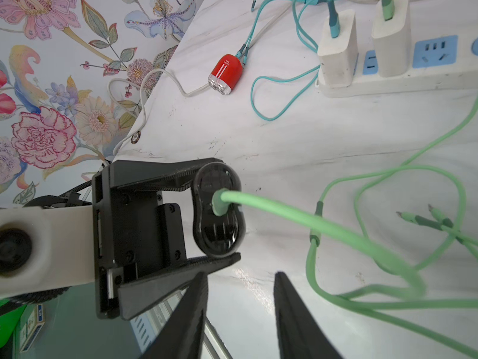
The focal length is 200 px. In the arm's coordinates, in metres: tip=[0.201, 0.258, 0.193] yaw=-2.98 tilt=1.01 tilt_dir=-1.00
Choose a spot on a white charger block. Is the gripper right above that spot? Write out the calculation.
White charger block: at (337, 51)
Going straight down, the gripper lands at: (323, 277)
Error right in the picture ≈ 0.065 m
Error up in the picture ≈ 0.206 m
Picture right, in the arm's axes = (cos(yaw), sin(yaw)) = (cos(-2.98), sin(-2.98)) = (-0.987, -0.161)
Picture up, in the arm's axes = (-sin(yaw), cos(yaw)) = (0.161, -0.987)
Move = error right × picture right + error up × picture up = 0.065 × (-0.987, -0.161) + 0.206 × (0.161, -0.987) = (-0.031, -0.214) m
Goal = tip + move = (0.201, 0.258) + (-0.031, -0.214) = (0.170, 0.044) m
Length of the move = √((-0.031)² + (-0.214)²) = 0.216 m
Lined up (within 0.02 m)? 0.216 ≥ 0.02, so no
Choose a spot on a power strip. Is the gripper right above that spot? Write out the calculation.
Power strip: at (465, 74)
Going straight down, the gripper lands at: (323, 277)
Error right in the picture ≈ 0.168 m
Error up in the picture ≈ 0.174 m
Picture right, in the arm's axes = (cos(yaw), sin(yaw)) = (cos(-2.98), sin(-2.98)) = (-0.987, -0.161)
Picture up, in the arm's axes = (-sin(yaw), cos(yaw)) = (0.161, -0.987)
Move = error right × picture right + error up × picture up = 0.168 × (-0.987, -0.161) + 0.174 × (0.161, -0.987) = (-0.138, -0.199) m
Goal = tip + move = (0.201, 0.258) + (-0.138, -0.199) = (0.063, 0.059) m
Length of the move = √((-0.138)² + (-0.199)²) = 0.242 m
Lined up (within 0.02 m)? 0.242 ≥ 0.02, so no
